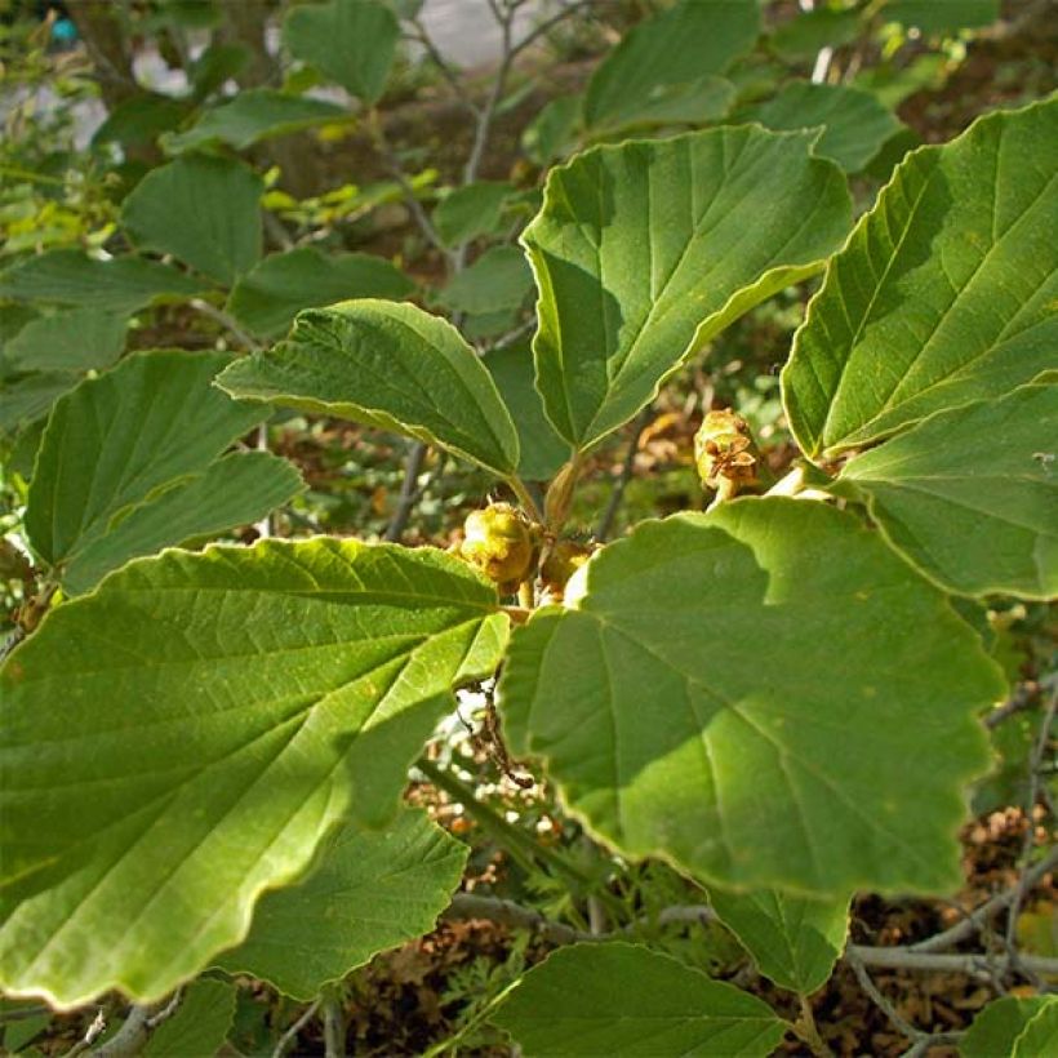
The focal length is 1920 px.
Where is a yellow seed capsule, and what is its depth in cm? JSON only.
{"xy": [499, 543], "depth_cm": 26.0}
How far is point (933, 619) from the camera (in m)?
0.221
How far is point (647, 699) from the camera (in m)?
0.226
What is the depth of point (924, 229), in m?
0.273
